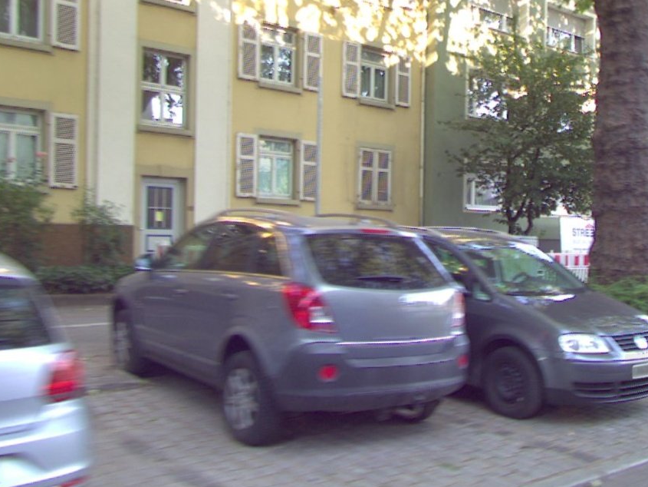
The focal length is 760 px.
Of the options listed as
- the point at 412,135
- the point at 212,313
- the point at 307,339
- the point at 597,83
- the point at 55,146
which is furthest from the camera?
the point at 412,135

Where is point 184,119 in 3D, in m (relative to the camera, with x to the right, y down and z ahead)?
(-3.38, -2.90, 18.61)

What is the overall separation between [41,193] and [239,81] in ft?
19.3

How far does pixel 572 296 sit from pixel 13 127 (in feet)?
43.5

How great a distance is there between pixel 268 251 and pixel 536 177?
1576 cm

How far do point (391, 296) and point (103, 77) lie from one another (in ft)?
44.2

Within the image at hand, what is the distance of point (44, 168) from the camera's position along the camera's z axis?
658 inches

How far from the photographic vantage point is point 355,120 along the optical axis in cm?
2193

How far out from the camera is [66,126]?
16.9m

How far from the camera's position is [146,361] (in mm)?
7917

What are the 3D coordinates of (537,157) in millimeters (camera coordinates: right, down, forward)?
(6649, -2585, 23429)

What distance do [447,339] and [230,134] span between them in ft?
47.0

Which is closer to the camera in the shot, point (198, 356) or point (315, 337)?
point (315, 337)

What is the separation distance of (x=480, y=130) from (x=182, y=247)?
14.6 metres

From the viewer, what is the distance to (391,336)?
18.1 ft

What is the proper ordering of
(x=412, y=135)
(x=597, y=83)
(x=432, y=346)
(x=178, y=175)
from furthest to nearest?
(x=412, y=135)
(x=178, y=175)
(x=597, y=83)
(x=432, y=346)

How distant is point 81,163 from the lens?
17.1 meters

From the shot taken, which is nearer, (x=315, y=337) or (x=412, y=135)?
(x=315, y=337)

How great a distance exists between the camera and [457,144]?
23.9m

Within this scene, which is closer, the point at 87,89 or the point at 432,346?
the point at 432,346

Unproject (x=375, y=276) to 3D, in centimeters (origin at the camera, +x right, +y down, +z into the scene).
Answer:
(38, 23, 552)

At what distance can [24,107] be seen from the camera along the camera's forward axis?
16537 mm

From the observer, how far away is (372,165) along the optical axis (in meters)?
22.3
